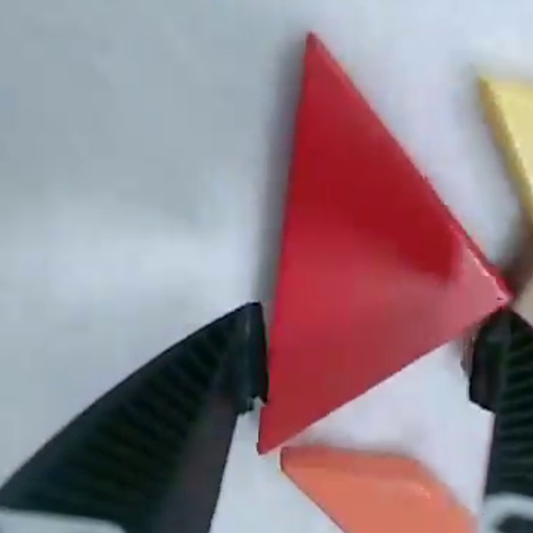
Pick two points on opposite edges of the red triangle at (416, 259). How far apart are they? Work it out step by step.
Real size ~ 4.1 cm
Opposite edges: (282, 243), (493, 269)
Size in the image = sqrt((493 - 282)**2 + (269 - 243)**2) = 213 px
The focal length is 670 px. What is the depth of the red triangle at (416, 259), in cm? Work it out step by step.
Depth = focal length * real size / size in the image = 670 * 4.1 / 213 = 12.9 cm
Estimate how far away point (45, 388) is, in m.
0.16
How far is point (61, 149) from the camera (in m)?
0.13
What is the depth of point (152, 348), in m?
0.15
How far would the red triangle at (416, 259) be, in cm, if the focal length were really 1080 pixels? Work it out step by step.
Depth = focal length * real size / size in the image = 1080 * 4.1 / 213 = 20.8 cm
